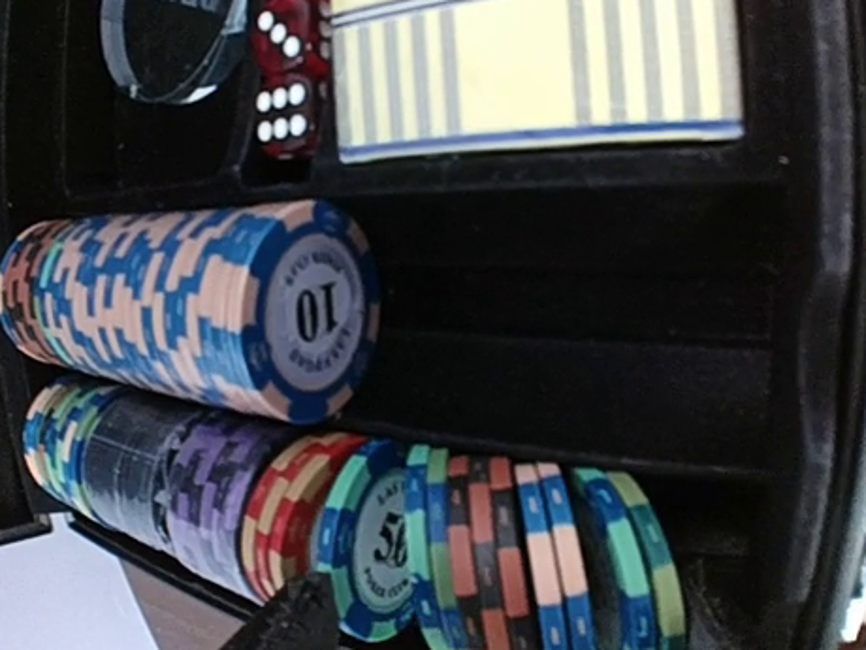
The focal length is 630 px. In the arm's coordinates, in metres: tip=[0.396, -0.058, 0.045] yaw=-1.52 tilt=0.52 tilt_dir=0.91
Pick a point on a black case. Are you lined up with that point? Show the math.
Black case: at (667, 311)
Going straight down, the gripper lands at: (500, 606)
Error right in the picture ≈ 0.019 m
Error up in the picture ≈ 0.046 m
Picture right, in the arm's axes = (cos(yaw), sin(yaw)) = (cos(-1.52), sin(-1.52)) = (0.051, -0.999)
Picture up, in the arm's axes = (-sin(yaw), cos(yaw)) = (0.999, 0.051)
Move = error right · picture right + error up · picture up = 0.019 · (0.051, -0.999) + 0.046 · (0.999, 0.051) = (0.047, -0.017) m
Goal = tip + move = (0.396, -0.058) + (0.047, -0.017) = (0.443, -0.075) m
Distance to move = √(0.047² + (-0.017)²) = 0.050 m
Lined up (within 0.02 m)? 0.050 ≥ 0.02, so no
